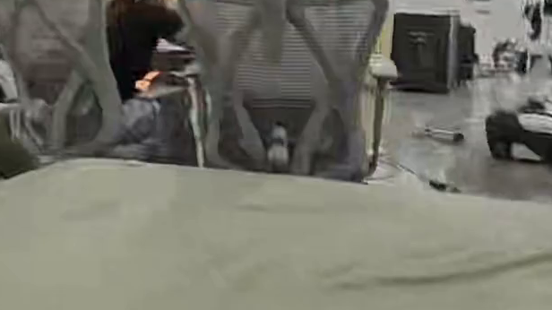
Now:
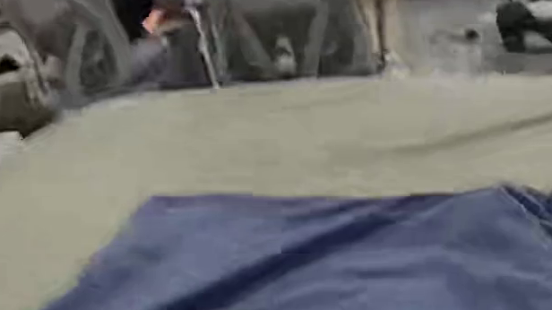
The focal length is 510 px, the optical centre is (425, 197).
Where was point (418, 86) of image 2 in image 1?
[415, 203]
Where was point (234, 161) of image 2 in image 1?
[219, 266]
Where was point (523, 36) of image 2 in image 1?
[511, 146]
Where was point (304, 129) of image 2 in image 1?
[296, 238]
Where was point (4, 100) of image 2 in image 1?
out of view
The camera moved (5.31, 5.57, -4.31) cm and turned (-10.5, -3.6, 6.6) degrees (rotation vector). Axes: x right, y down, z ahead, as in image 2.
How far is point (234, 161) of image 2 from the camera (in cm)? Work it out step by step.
Same point in image 1: (219, 266)
Lens distortion: too large to triangulate
Estimated depth ≈ 75.6 cm
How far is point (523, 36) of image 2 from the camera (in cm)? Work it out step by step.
Same point in image 1: (511, 146)
Lens distortion: too large to triangulate
Estimated depth ≈ 357.3 cm
